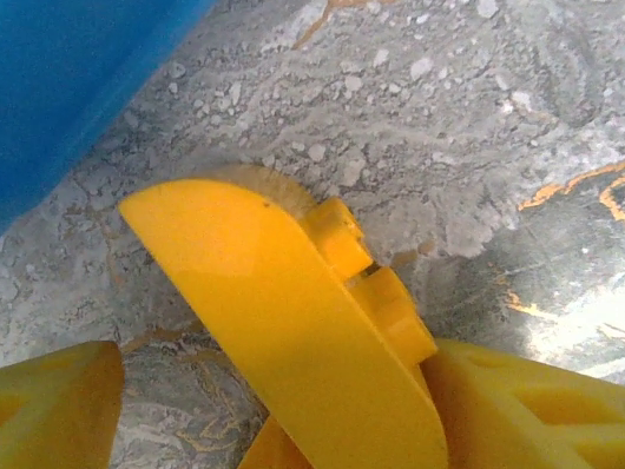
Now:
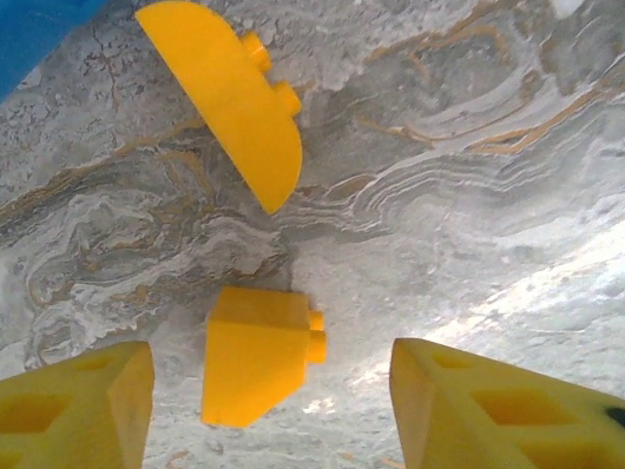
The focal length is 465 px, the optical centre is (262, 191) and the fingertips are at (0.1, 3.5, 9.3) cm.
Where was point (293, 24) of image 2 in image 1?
[393, 151]
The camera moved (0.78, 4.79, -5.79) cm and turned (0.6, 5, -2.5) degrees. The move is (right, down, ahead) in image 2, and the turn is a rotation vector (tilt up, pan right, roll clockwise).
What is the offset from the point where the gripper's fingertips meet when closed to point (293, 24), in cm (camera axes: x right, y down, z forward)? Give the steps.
Same point in image 1: (393, 151)
Lens distortion: small
With the camera's turn undone = (393, 151) rotated by (-0.6, -5, 2.5) degrees = (352, 161)
Disparity in y = 161 - 24 = 137 px
Pixels from centre = 161 - 191 = -30 px
Depth = (focal length * move down - pixels from centre * move ahead) / disparity = (465 * 4.79 - (-30) * (-5.79)) / 137 = (2227.35 - 173.7) / 137 = 2053.65 / 137 = 15.0 cm
Right of the camera = (x - centre x) * depth / focal length = (293 - 262) * 15.0 / 465 = 1.0 cm
Down from the camera = (y - centre y) * depth / focal length = (24 - 191) * 15.0 / 465 = -5.4 cm
From the fingertips = (right, down, depth) - fingertips = (1.0, -5.4, 15.0) - (0.1, 3.5, 9.3) = (0.9, -8.9, 5.7) cm
Between the fingers? no
